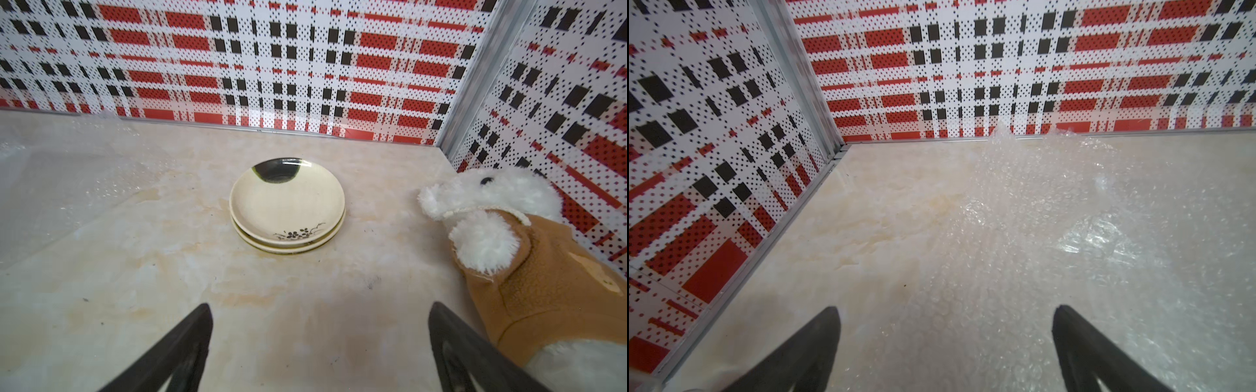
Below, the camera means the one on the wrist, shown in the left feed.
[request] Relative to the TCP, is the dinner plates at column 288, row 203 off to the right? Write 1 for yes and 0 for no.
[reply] 0
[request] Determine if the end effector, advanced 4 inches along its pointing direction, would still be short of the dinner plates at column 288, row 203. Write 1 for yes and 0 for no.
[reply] 1
